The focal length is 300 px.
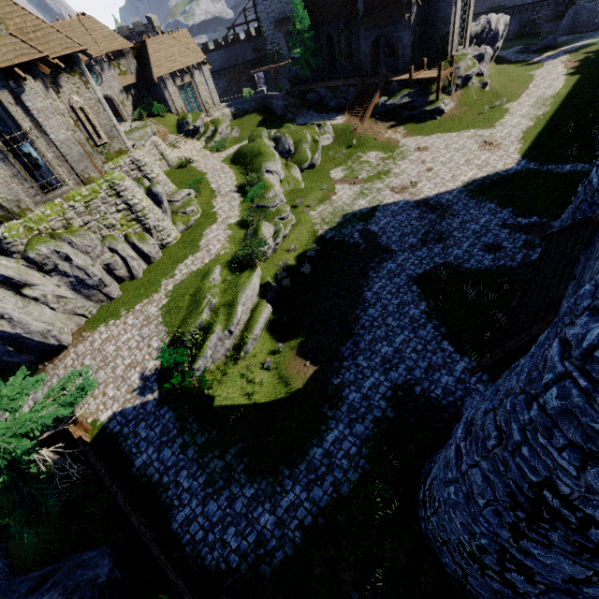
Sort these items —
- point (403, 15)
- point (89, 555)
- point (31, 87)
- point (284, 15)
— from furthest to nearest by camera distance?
point (284, 15) > point (403, 15) > point (31, 87) > point (89, 555)

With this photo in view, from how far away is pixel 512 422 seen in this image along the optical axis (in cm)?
433

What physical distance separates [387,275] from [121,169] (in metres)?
19.5

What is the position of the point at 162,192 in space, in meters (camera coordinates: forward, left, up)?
(20.11, 9.21, 7.20)

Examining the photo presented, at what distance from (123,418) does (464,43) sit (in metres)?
48.8

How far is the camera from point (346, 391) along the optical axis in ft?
43.3

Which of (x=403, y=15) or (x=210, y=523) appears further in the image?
(x=403, y=15)

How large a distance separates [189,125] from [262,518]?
3729 cm

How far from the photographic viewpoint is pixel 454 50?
32.9 m

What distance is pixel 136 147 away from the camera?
26531mm

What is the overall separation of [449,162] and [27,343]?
103ft

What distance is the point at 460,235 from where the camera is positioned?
61.6 ft

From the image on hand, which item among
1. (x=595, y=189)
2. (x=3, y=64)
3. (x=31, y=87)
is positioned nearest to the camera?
(x=595, y=189)

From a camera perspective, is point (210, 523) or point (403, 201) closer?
point (210, 523)

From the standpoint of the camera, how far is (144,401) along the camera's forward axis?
43.9 ft

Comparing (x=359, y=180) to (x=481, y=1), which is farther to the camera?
(x=481, y=1)

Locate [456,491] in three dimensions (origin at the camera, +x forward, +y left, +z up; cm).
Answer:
(621, -325, -399)

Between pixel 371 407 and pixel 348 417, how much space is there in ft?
3.37

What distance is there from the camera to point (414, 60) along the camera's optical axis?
3312 cm

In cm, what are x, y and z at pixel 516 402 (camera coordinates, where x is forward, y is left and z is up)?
(431, -312, -149)

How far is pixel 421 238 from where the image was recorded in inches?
762

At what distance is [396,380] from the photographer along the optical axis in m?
13.0

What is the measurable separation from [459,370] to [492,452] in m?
8.54
